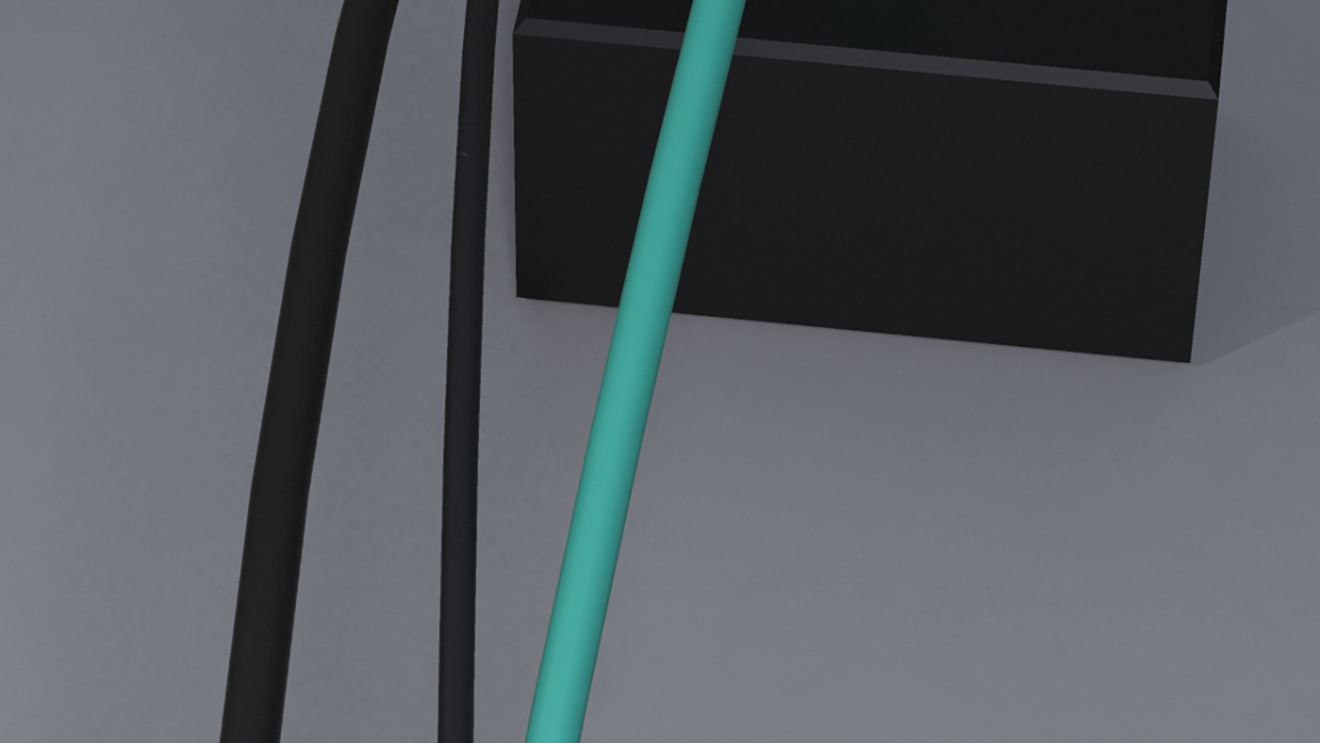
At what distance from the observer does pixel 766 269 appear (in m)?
0.894

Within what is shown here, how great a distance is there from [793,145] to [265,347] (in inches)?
3.88

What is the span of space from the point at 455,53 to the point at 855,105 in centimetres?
11.4

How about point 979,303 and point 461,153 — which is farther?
point 979,303

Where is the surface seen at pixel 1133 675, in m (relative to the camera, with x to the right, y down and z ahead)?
(0.076, 0.049, 0.847)

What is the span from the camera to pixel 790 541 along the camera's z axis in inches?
34.16

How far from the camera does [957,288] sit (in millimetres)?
892

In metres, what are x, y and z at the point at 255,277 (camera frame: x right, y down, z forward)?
(-0.070, -0.016, 0.913)

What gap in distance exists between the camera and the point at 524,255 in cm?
90.0

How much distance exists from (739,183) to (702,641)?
8.1cm

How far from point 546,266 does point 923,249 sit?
0.065 metres

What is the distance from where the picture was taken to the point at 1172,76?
85.6 centimetres

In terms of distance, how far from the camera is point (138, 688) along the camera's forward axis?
2.765 feet

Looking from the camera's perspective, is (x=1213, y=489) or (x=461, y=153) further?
(x=1213, y=489)

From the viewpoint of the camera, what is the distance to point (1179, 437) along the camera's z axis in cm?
88.6

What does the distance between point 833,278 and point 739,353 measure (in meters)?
0.021

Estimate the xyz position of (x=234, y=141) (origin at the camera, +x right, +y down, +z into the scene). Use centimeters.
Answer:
(-7.6, -4.1, 93.8)

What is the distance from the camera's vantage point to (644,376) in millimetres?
575

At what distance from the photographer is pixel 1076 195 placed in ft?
2.866

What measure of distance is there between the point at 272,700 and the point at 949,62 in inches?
12.74
